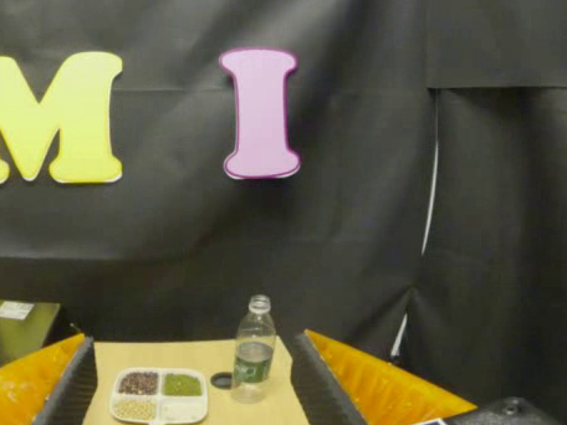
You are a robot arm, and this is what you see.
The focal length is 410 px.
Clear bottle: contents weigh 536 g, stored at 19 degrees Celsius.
How far do you reckon the spot at 333,177 is from the divided dish at pixel 159,395 in millimetres? Just the number.
=> 628
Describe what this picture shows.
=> A gripper with orange fingers faces a light wooden surface holding a clear bottle and a divided white dish of dry foods, with a black sheet behind it bearing a yellow letter M and a pink letter I.
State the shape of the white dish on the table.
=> The white dish is roughly square with rounded corners.
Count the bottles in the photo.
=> There is one bottle.
Quick one: depth of the spot at 352,221 in millimetres? Just the number.
=> 941
Quick one: depth of the divided dish at pixel 159,395 in millimetres? Just the number.
=> 582
i need the depth for the spot at 23,188
Give it in millimetres. Just the number.
=> 686
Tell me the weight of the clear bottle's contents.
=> The clear bottle's contents weigh 536 g.
